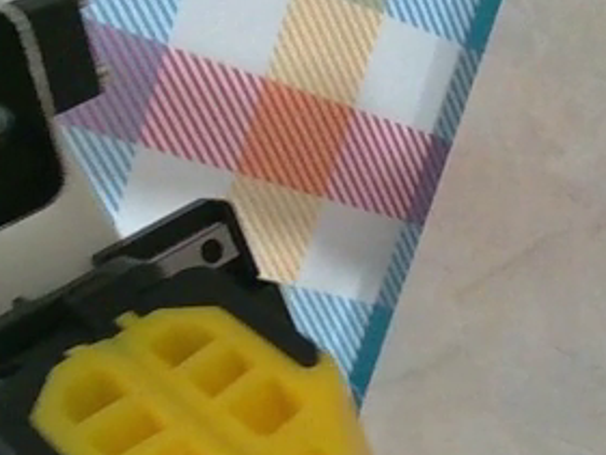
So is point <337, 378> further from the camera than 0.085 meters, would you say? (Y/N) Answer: Y
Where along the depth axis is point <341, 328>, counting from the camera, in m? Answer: 0.824
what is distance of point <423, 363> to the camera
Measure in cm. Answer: 69.2
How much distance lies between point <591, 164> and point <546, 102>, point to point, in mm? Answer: 85
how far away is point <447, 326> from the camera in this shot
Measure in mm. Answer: 674
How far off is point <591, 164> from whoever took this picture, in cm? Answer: 55.4
